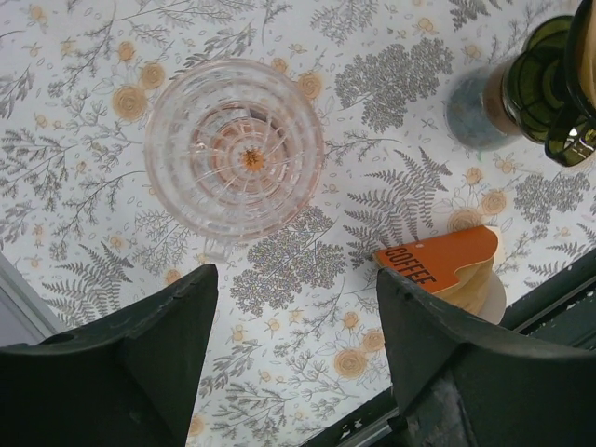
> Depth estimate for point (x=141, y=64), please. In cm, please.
40.7 cm.
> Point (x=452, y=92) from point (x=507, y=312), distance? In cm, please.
26.9 cm.
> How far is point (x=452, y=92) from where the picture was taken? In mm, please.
401 mm.
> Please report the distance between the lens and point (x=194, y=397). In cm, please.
11.8 cm.
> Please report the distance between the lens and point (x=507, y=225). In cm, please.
41.9 cm.
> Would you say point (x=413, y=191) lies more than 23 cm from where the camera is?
Yes.
